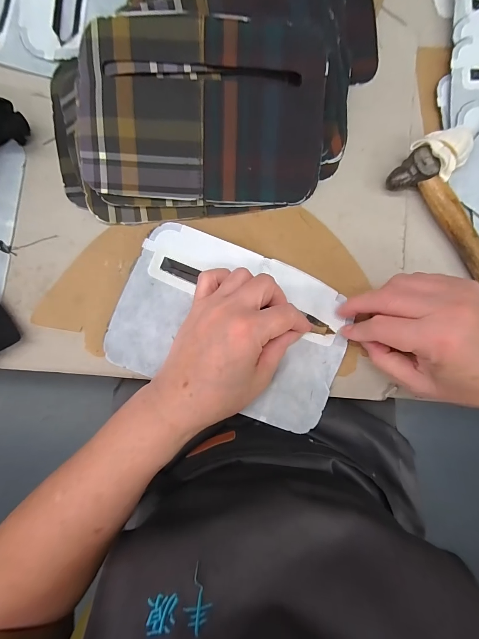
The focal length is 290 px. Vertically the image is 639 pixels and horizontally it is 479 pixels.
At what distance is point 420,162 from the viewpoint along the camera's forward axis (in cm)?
25.5

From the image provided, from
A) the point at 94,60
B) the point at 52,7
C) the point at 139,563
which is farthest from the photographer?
the point at 52,7

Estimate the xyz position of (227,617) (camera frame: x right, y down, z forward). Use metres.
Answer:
(-0.007, 0.174, 0.170)

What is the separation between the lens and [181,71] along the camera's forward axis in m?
0.226

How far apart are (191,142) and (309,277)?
0.147 meters

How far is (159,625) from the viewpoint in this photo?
0.162 meters

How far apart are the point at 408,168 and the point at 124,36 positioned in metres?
0.253

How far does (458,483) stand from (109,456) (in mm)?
1549

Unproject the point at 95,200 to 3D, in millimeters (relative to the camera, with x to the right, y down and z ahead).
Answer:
(-118, -98, 238)

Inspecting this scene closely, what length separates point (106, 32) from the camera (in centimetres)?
21.9

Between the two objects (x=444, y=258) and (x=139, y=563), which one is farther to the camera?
(x=444, y=258)

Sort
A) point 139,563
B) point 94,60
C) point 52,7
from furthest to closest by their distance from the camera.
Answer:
1. point 52,7
2. point 94,60
3. point 139,563

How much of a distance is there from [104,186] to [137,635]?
0.295 m

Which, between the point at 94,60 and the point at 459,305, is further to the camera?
the point at 94,60

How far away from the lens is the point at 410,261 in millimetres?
270

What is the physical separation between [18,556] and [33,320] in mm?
163

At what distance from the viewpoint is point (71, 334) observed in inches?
9.47

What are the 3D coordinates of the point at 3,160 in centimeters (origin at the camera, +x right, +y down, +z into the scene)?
(-19.1, -12.9, 23.5)

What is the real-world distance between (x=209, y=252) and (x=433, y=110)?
25.7 centimetres

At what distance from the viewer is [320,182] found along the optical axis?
26.8 cm

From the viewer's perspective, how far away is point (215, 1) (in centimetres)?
22.5

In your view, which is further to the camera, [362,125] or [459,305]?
[362,125]

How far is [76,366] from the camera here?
0.802 ft
